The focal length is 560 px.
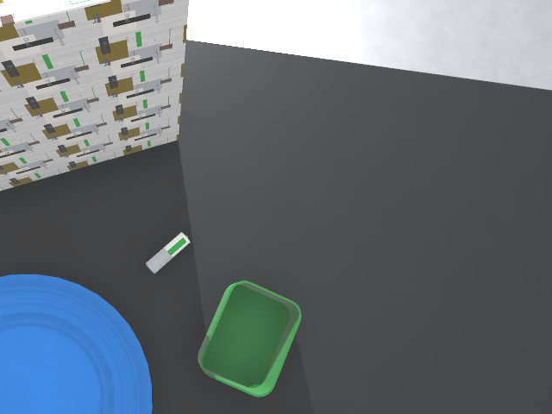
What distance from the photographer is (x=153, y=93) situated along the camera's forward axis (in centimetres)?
45.1

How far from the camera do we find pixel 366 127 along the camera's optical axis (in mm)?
651

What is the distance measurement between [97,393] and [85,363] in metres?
0.031

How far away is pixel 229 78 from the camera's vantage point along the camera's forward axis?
0.629 metres

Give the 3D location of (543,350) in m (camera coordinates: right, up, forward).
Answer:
(0.301, -0.162, 0.644)

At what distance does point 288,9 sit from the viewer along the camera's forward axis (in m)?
1.344

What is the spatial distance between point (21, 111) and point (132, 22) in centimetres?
12.5

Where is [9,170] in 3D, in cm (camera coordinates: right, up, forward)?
(-25.0, 3.4, 50.7)

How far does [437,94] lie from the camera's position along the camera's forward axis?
2.219 feet

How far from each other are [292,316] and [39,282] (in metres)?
0.256

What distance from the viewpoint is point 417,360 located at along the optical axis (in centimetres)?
61.3

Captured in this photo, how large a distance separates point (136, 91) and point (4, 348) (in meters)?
0.294

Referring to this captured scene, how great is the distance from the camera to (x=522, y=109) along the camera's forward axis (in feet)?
2.280

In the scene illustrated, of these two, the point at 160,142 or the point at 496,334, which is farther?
the point at 496,334

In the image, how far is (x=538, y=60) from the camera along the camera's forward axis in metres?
1.453
